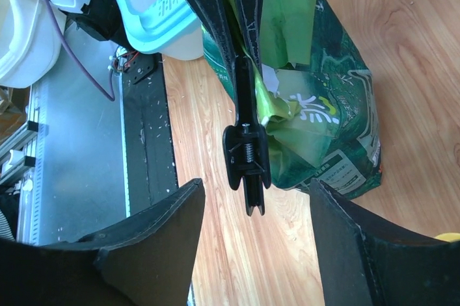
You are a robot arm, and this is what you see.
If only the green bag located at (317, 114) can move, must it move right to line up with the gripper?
no
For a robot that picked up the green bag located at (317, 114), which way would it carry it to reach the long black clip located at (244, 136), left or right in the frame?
left
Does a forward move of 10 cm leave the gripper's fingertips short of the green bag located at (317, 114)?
no
